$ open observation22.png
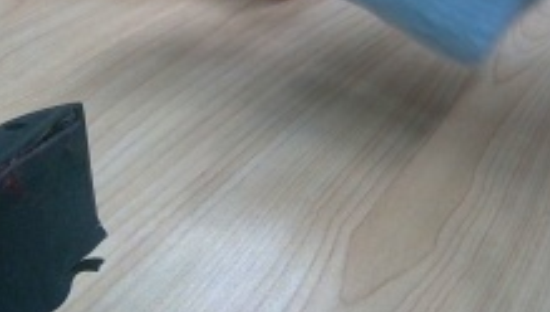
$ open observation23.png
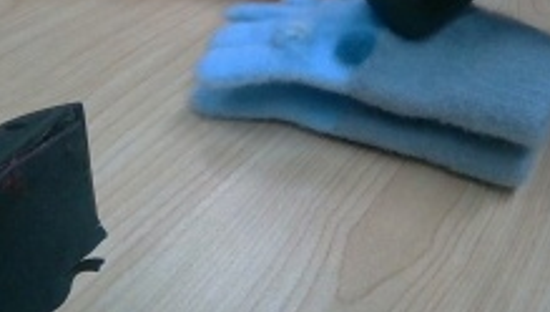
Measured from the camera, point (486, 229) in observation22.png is 6.5 inches away.
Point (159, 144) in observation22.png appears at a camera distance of 7.6 inches.
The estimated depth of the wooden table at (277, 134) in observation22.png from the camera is 7.8 inches.
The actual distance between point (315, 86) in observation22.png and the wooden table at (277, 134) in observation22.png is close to 1.3 inches.
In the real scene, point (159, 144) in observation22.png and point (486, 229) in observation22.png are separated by 4.4 inches, point to point.
